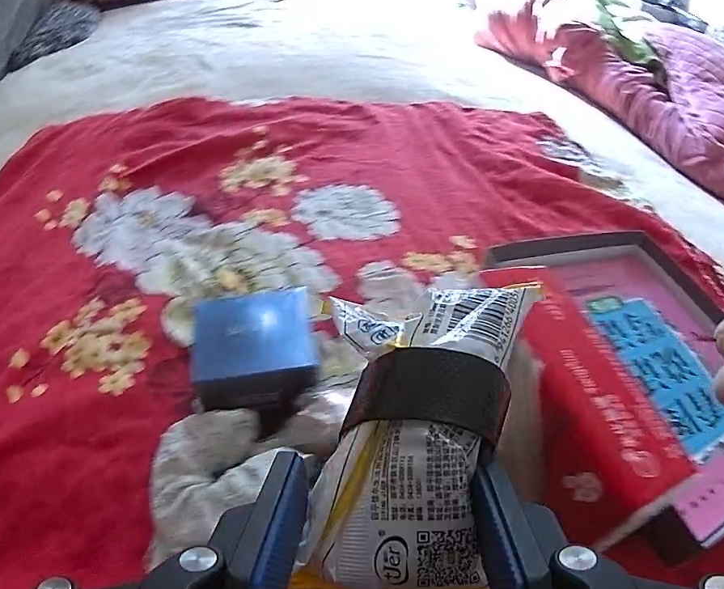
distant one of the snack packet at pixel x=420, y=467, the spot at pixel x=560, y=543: the snack packet at pixel x=420, y=467
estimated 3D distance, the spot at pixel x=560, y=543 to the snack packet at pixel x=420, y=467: 36mm
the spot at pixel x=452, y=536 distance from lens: 97mm
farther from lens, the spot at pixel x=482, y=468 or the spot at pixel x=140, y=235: the spot at pixel x=140, y=235
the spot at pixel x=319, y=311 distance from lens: 391mm
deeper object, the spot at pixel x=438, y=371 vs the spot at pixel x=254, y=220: the spot at pixel x=254, y=220
